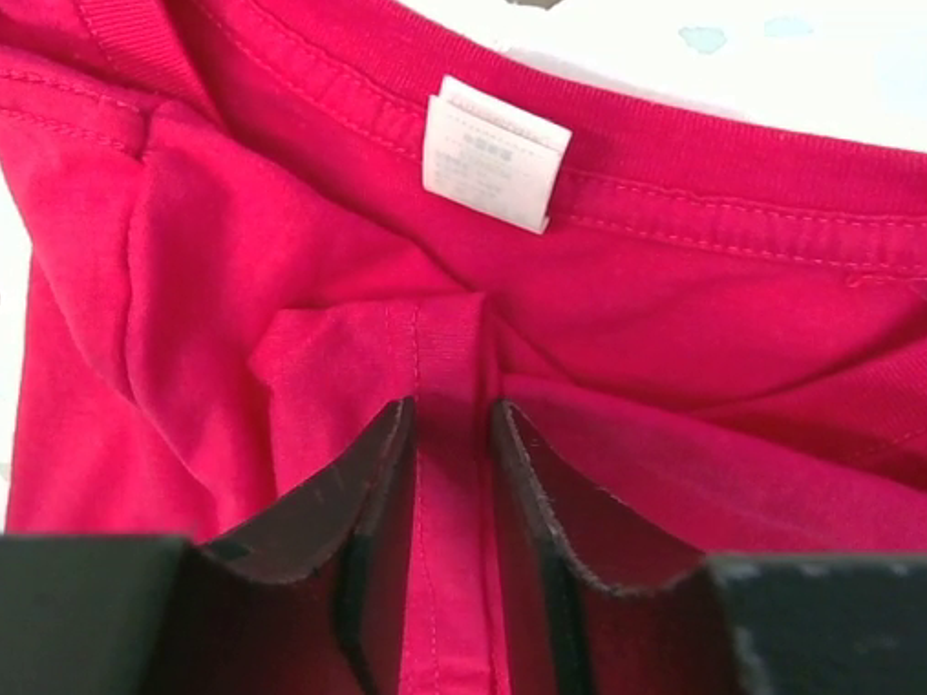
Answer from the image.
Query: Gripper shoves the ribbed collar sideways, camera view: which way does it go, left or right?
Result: right
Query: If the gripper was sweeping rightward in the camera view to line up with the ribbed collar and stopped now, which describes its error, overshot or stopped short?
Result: stopped short
